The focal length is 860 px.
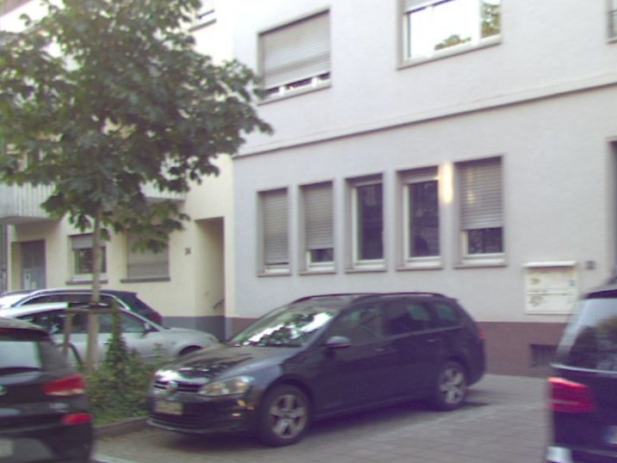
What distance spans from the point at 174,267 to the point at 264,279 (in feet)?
11.2

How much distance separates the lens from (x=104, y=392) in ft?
21.0

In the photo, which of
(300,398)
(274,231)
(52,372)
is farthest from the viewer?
(274,231)

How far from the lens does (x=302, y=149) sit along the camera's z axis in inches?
676

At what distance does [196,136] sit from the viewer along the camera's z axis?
1232cm

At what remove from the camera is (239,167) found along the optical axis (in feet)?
61.6

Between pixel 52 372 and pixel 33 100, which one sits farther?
pixel 33 100

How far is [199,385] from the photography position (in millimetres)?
8718

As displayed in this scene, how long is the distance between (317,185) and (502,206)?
4.59 m

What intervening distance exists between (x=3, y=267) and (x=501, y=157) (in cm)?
1886

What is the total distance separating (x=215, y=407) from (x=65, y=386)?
8.55 feet

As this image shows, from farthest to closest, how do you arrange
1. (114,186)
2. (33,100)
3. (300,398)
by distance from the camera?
1. (33,100)
2. (114,186)
3. (300,398)

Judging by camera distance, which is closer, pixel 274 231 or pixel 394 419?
pixel 394 419

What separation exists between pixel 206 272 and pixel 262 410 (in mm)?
11896

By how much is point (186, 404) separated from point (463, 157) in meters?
7.22

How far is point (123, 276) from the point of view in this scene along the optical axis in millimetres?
22581

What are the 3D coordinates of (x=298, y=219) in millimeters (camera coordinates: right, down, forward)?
(-166, -239, 17266)

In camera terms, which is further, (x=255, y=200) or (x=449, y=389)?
(x=255, y=200)

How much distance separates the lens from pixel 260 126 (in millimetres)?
11185

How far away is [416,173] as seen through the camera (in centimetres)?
1503

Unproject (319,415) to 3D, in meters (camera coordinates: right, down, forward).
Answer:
(0.13, 1.90, 9.15)

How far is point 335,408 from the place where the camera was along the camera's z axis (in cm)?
917

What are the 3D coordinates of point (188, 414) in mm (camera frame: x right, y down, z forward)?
(-1159, 1766, 8708)
